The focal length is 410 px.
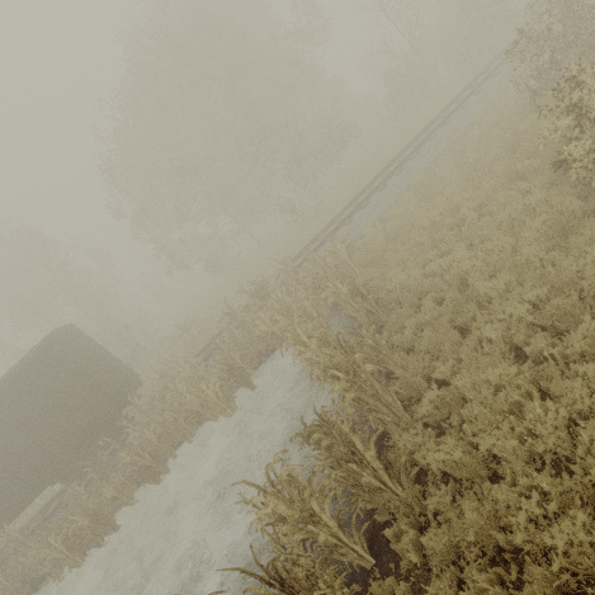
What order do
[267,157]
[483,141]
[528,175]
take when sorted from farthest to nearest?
[267,157]
[483,141]
[528,175]

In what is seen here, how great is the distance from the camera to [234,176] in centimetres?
2438

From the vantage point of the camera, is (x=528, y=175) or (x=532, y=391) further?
(x=528, y=175)

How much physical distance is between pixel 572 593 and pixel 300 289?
1002 centimetres

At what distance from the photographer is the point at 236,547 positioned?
8.76 meters

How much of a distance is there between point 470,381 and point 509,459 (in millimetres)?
1530

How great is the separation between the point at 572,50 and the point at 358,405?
1199 cm

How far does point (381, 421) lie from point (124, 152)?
23.7m

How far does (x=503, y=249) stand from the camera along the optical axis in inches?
310

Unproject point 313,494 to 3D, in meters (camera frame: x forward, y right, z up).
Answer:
(7.19, 0.32, -3.29)

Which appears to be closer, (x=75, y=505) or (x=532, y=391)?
(x=532, y=391)

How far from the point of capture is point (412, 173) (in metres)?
15.7

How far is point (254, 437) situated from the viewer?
11.5 m

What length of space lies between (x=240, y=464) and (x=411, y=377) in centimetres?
583

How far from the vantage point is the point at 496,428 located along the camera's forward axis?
5.61 metres

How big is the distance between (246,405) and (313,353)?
4847 millimetres

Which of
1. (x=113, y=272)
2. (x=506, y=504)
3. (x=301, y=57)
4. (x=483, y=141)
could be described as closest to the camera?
(x=506, y=504)

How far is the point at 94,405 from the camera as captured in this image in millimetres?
16101

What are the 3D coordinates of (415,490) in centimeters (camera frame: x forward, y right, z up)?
(555, 161, -256)

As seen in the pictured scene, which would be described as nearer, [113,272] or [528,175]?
[528,175]

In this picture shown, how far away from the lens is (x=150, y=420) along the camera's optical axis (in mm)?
15719

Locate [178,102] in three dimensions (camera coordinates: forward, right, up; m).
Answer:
(24.42, -7.12, 11.90)

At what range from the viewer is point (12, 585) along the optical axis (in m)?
15.6
